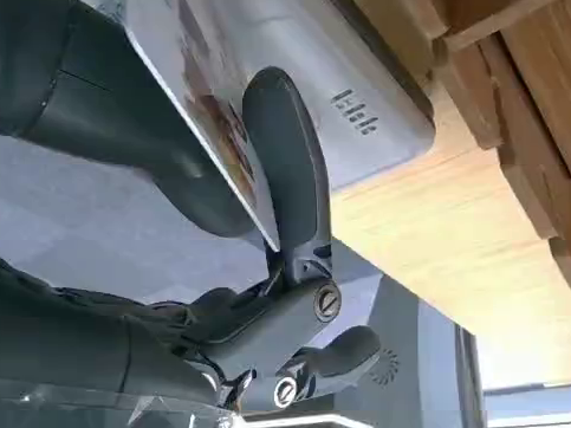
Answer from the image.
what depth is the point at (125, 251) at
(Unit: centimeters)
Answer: approximately 194.8 centimeters
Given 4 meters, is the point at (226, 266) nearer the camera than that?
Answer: yes
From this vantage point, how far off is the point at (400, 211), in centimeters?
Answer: approximately 27.8 centimeters
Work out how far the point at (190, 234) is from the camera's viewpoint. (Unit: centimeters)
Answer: approximately 181.0 centimeters
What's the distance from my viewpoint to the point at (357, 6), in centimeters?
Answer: approximately 16.3 centimeters
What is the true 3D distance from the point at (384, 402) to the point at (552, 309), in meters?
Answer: approximately 0.906 meters
